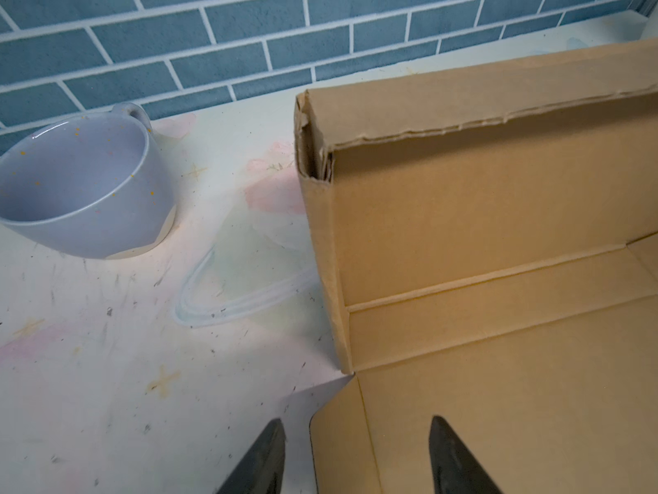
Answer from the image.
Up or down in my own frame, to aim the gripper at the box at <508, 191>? up
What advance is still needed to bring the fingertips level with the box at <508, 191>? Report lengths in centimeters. approximately 9.5cm
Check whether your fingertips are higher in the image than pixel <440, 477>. yes
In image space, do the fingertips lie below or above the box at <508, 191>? below
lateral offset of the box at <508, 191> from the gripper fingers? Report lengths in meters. right 0.087m
